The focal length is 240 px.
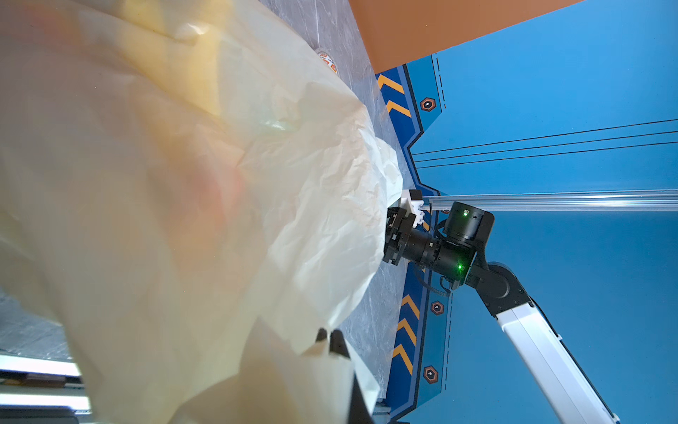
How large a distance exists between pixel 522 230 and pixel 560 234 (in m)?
0.101

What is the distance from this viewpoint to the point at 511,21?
51.5 centimetres

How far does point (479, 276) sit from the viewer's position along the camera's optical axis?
385 mm

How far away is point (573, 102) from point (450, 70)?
0.306 meters

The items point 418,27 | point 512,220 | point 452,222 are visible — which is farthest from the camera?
point 512,220

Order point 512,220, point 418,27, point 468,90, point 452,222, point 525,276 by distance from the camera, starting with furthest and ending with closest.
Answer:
point 512,220, point 525,276, point 468,90, point 418,27, point 452,222

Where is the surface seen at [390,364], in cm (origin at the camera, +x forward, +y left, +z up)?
(77.5, -16.3, -45.4)

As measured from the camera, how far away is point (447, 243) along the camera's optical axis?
42.6cm

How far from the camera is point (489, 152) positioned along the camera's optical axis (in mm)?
798

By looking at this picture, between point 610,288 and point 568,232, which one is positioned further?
point 568,232

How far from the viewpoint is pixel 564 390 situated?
334mm

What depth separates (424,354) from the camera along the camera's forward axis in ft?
2.673

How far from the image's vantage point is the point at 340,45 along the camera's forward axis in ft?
1.678

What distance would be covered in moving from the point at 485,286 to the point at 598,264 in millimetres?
657

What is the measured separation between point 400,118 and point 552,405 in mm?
705

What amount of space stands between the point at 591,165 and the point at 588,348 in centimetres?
48.0

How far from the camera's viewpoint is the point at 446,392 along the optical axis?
742mm

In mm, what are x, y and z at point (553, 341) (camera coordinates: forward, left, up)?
(348, -300, -170)

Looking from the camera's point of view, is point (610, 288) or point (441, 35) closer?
point (441, 35)

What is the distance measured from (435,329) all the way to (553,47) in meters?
0.787

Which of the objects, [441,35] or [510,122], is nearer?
[441,35]

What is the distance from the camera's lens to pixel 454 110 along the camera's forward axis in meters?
0.715

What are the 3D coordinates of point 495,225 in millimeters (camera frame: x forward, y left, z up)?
(922, -586, -48)
